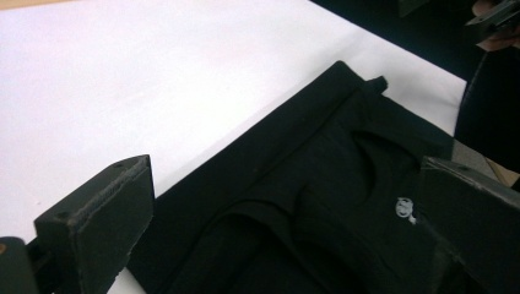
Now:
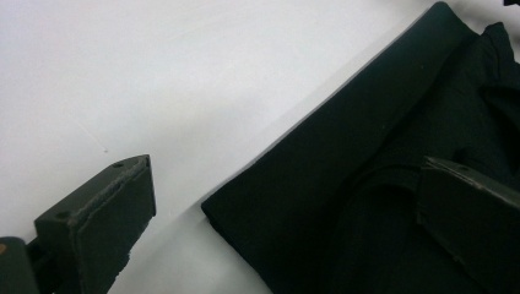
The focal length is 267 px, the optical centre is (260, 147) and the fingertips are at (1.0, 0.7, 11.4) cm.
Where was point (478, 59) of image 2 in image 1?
[352, 109]
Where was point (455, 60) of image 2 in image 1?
[336, 111]
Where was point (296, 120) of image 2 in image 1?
[191, 169]
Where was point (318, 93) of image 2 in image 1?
[214, 147]
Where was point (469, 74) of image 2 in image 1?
[341, 121]
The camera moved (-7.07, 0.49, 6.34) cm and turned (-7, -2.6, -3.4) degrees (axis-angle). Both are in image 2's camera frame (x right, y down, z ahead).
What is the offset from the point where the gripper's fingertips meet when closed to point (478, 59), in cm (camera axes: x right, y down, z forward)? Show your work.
Same point in image 1: (352, 109)
Lens distortion: small
Without the rotation = (352, 109) rotated by (7, 2.6, 3.4) degrees = (371, 80)
Disparity in x = 371 - 478 = -107 px
Pixels from centre = 371 - 260 = 111 px
Depth = (focal length * move right - pixels from centre * move ahead) / disparity = (267 * (-7.07) - 111 * 6.34) / (-107) = (-1887.69 - 703.74) / (-107) = -2591.43 / (-107) = 24.2 cm
Right of the camera ~ 20.1 cm
Down from the camera ~ -8.1 cm
Offset = (right, down, depth) - fingertips = (20.1, -8.1, 24.2) - (1.0, 0.7, 11.4) = (19.1, -8.8, 12.8) cm
If I closed now, would that point be between the fingertips? no
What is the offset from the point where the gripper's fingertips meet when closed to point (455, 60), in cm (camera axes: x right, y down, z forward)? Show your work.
Same point in image 1: (336, 111)
Lens distortion: small
Without the rotation = (336, 111) rotated by (7, 2.6, 3.4) degrees = (354, 81)
Disparity in x = 354 - 455 = -101 px
Pixels from centre = 354 - 260 = 94 px
Depth = (focal length * move right - pixels from centre * move ahead) / disparity = (267 * (-7.07) - 94 * 6.34) / (-101) = (-1887.69 - 595.96) / (-101) = -2483.65 / (-101) = 24.6 cm
Right of the camera ~ 18.2 cm
Down from the camera ~ -8.1 cm
Offset = (right, down, depth) - fingertips = (18.2, -8.1, 24.6) - (1.0, 0.7, 11.4) = (17.2, -8.8, 13.2) cm
If I closed now, would that point be between the fingertips? no
